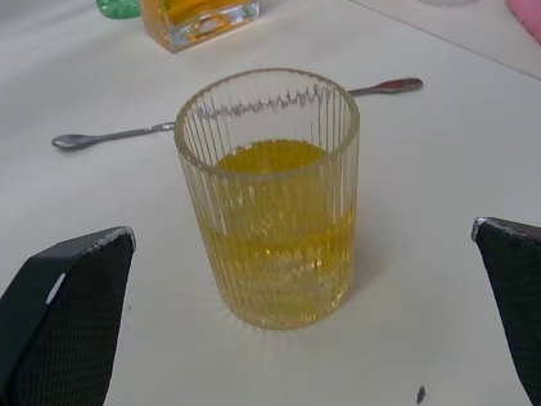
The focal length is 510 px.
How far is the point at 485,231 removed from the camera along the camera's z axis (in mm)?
101

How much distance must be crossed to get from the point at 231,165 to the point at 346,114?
0.061 metres

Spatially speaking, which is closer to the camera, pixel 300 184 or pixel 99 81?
pixel 300 184

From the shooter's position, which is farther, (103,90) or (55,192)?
(103,90)

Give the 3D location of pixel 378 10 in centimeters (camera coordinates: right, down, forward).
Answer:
(9.4, -16.8, 44.3)

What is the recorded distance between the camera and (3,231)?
0.285m

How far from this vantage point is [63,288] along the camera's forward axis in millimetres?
68

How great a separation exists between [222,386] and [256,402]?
16 millimetres

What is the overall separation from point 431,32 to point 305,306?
0.282 metres

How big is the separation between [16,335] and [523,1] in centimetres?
44.0

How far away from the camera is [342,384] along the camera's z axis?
20.9cm

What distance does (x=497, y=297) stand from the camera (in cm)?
9.8

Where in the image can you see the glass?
(269, 198)

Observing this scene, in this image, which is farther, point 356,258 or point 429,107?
point 429,107

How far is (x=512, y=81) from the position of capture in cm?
34.7

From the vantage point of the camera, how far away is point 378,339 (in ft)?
0.730

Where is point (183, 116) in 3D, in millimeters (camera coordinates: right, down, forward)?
(-34, -33, 194)

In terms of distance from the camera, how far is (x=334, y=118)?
200mm
